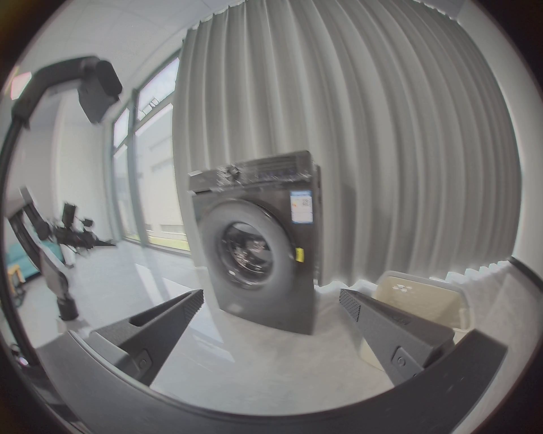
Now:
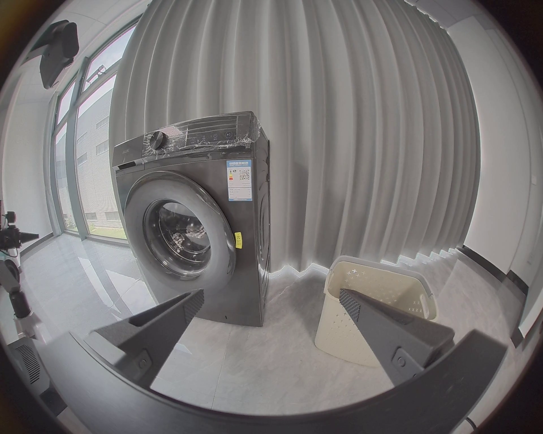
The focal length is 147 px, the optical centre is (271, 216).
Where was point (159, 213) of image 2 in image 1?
[227, 231]
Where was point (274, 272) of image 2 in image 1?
[324, 286]
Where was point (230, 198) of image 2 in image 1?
[293, 221]
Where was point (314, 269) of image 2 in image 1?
[362, 286]
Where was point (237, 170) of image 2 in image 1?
[299, 198]
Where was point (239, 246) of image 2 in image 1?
[301, 261]
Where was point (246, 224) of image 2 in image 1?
[307, 243]
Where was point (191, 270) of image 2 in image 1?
[255, 281]
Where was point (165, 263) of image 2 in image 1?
[231, 273]
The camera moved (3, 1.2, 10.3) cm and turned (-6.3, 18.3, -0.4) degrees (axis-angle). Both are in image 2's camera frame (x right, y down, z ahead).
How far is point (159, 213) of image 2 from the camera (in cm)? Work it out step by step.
Match in image 1: (227, 231)
Lens distortion: too large to triangulate
Depth by eye ≈ 48.3 cm
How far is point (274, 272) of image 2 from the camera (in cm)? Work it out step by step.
Match in image 1: (324, 286)
Lens distortion: too large to triangulate
Depth by eye ≈ 98.2 cm
